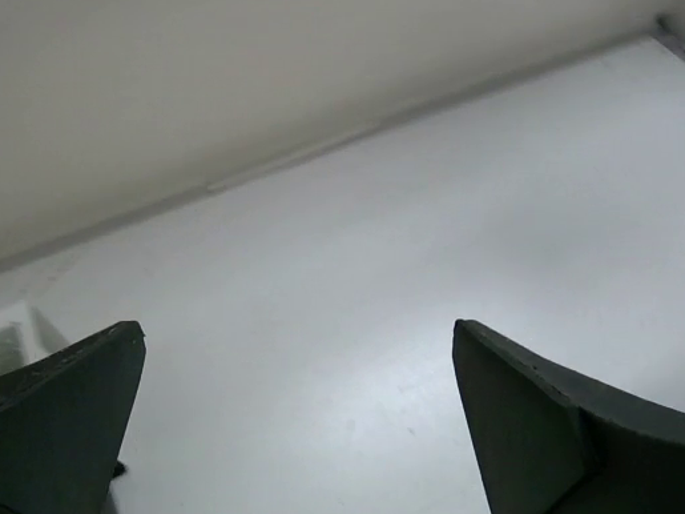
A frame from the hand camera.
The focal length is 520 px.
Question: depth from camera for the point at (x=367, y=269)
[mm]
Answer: Approximately 560 millimeters.

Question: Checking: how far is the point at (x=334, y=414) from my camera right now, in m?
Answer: It's about 0.47 meters away.

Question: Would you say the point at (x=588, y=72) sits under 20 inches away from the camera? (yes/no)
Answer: no

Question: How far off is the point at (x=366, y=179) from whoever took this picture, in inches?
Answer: Looks like 25 inches.

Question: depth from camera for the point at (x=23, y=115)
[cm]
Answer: About 44 centimeters.

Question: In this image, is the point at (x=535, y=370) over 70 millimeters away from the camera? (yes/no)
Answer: yes

